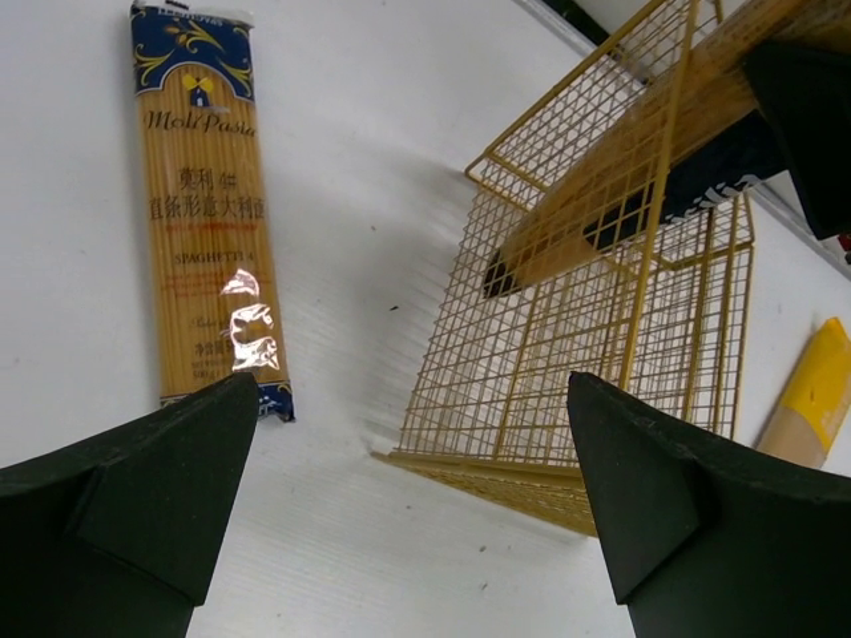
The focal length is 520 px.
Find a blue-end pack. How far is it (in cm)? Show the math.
Pixel: (206, 226)
Opposite edges: (149, 215), (266, 206)
Span in pixels = sqrt((266 - 149)^2 + (215 - 206)^2) = 117 px
Actual span ≈ 6.9 cm
Distance from the camera = focal length * actual span / span in pixels = 520 * 6.9 / 117 = 30.7 cm
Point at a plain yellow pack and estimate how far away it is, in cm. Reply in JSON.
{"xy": [807, 399], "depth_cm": 57.2}
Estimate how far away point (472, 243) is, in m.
0.435
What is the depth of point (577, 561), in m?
0.428
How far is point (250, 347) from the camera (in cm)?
32.1
